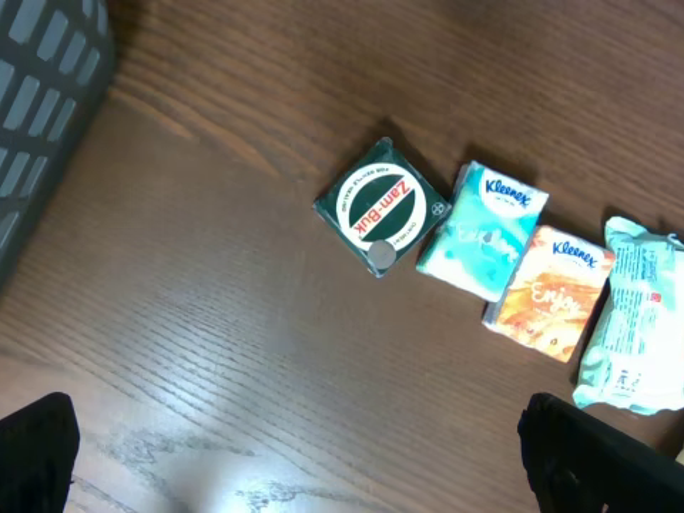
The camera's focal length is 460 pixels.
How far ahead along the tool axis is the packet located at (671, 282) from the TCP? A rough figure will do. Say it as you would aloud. Seventeen centimetres
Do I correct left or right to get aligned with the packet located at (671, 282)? Right
